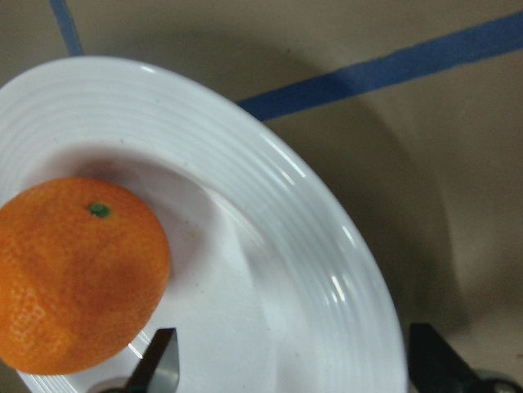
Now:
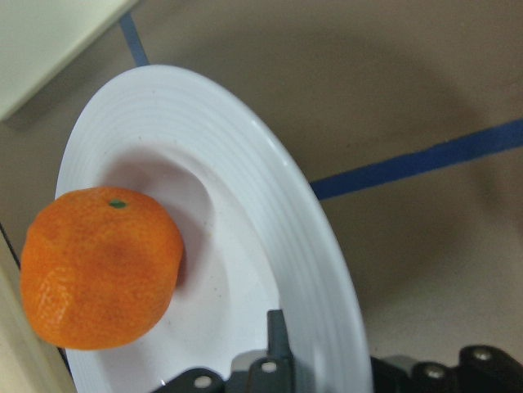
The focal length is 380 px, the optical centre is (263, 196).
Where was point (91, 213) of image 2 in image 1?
moved
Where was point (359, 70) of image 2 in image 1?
out of view
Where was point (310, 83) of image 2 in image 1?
out of view
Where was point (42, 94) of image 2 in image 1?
out of view
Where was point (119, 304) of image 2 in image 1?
moved
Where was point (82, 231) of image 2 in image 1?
moved
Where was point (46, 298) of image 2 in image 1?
moved
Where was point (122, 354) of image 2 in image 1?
out of view
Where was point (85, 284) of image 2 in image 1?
moved
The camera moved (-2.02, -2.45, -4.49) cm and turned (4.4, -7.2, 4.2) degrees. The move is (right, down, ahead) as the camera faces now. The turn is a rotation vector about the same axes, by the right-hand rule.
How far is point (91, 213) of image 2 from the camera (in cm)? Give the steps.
Match in image 1: it moved, so can't triangulate
Depth by eye ≈ 17.0 cm
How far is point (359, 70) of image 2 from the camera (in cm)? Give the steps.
Match in image 1: out of view, so can't triangulate
Depth by eye ≈ 16.6 cm
